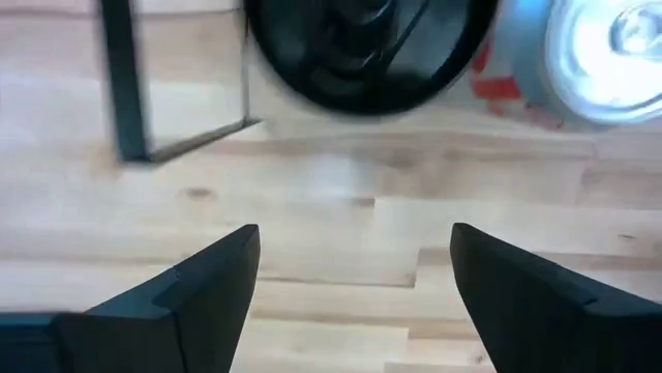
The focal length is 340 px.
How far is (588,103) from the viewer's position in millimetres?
106

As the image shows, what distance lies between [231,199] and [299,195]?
60 millimetres

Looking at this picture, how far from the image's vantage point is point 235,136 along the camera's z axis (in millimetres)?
277

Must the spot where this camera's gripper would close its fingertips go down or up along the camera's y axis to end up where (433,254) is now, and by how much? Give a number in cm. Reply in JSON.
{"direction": "down", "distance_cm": 4.4}

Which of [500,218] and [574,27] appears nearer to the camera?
[574,27]

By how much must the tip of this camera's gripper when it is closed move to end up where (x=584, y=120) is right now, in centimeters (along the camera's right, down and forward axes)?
(7.5, -4.0, 0.1)

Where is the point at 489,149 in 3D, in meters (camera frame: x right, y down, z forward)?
(0.132, -0.029, 0.274)

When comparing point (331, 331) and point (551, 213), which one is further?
point (331, 331)

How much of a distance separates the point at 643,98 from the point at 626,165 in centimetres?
22.3

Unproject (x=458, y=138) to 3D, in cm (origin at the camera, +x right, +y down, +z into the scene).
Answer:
(10.5, -3.8, 27.2)

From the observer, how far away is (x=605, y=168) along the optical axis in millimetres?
275

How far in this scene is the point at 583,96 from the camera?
10.5 centimetres

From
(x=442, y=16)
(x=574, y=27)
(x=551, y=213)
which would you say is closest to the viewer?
(x=574, y=27)

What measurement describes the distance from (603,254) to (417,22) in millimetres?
262

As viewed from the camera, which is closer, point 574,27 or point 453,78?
point 574,27

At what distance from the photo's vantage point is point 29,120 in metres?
0.278

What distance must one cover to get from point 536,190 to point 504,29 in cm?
21.1

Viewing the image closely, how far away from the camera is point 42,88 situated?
270mm

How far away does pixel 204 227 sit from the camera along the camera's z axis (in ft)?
0.986

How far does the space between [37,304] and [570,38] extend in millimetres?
458

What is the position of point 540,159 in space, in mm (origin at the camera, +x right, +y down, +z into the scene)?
(175, -21, 275)

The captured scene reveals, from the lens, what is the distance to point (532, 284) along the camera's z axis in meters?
0.070

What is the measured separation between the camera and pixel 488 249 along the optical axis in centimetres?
8.5

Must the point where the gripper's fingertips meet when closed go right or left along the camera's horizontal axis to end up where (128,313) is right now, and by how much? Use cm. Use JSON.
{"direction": "left", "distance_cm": 4.4}

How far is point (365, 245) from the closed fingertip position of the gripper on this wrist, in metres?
0.197

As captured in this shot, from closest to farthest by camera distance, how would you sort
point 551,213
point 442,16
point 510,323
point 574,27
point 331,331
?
1. point 510,323
2. point 574,27
3. point 442,16
4. point 551,213
5. point 331,331

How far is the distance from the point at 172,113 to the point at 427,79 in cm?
20.7
